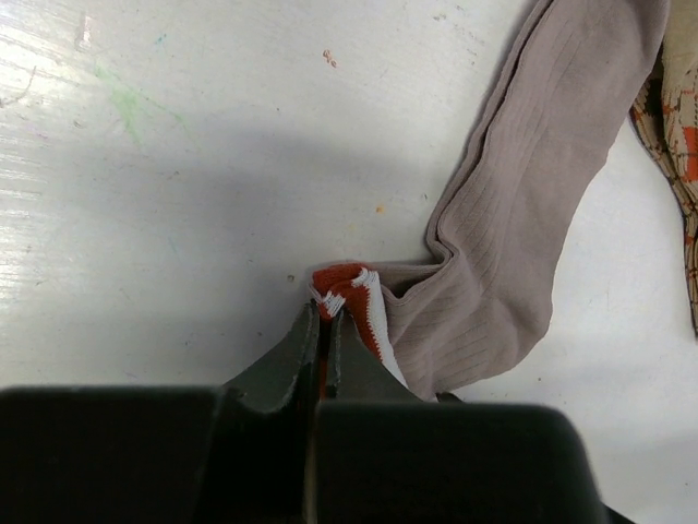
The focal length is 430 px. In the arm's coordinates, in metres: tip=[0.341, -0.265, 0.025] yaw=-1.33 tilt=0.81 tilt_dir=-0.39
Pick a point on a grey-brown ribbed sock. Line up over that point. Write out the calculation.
Grey-brown ribbed sock: pixel (469, 313)
Going straight down, the gripper lands at: (312, 303)
Offset right in the picture ≈ 0.075 m
Offset up in the picture ≈ -0.016 m
Picture right, in the arm's axes = (cos(yaw), sin(yaw)) = (cos(-1.33), sin(-1.33)) = (0.238, -0.971)
Picture up, in the arm's axes = (-sin(yaw), cos(yaw)) = (0.971, 0.238)
Move = offset right × picture right + offset up × picture up = 0.075 × (0.238, -0.971) + (-0.016) × (0.971, 0.238) = (0.002, -0.077) m
Goal = tip + move = (0.341, -0.265) + (0.002, -0.077) = (0.343, -0.342) m
Length of the move = √(0.002² + (-0.077)²) = 0.077 m
Lined up before moving (within 0.02 m)? 0.077 ≥ 0.02, so no
